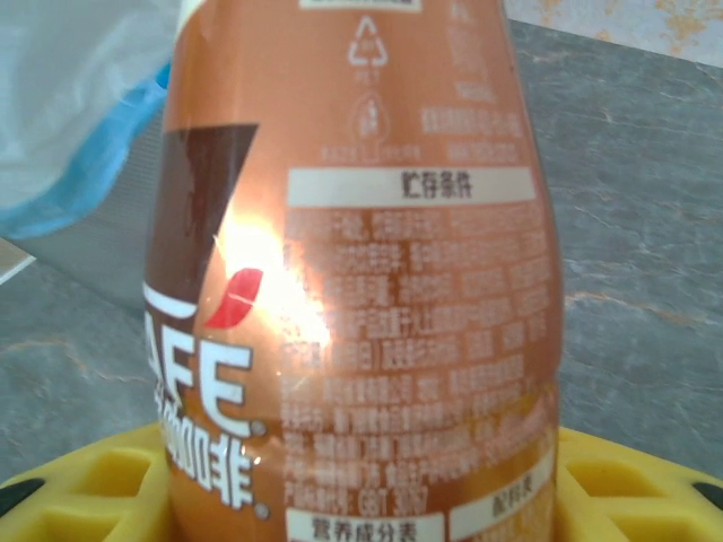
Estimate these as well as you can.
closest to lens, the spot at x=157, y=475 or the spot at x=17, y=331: The spot at x=157, y=475
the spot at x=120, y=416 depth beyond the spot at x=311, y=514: 29.1cm
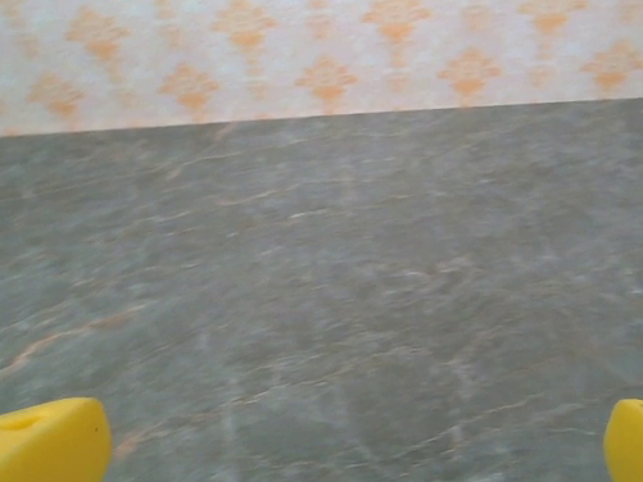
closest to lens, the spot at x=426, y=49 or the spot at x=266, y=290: The spot at x=266, y=290
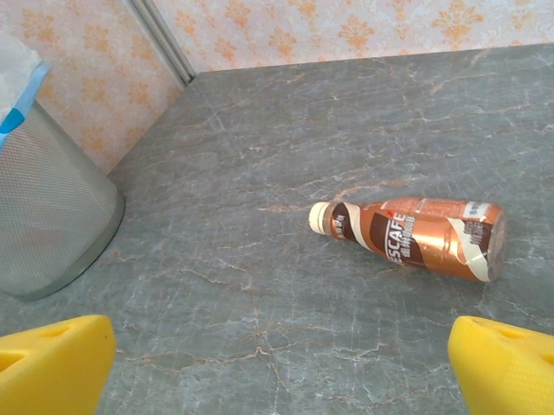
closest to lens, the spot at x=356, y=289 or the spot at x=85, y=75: The spot at x=356, y=289
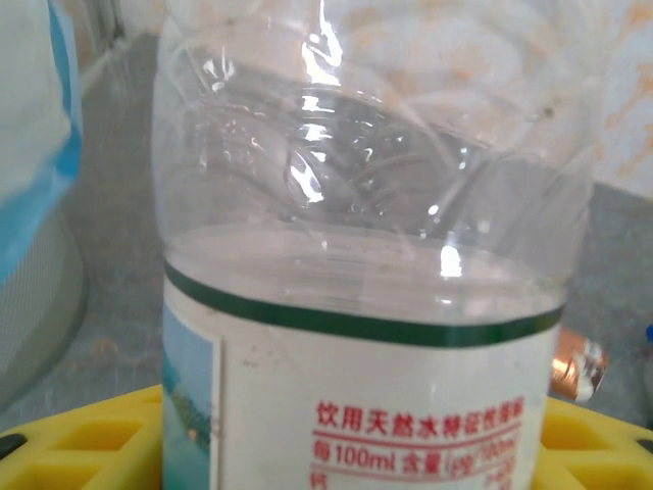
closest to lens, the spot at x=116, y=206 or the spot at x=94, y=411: The spot at x=94, y=411
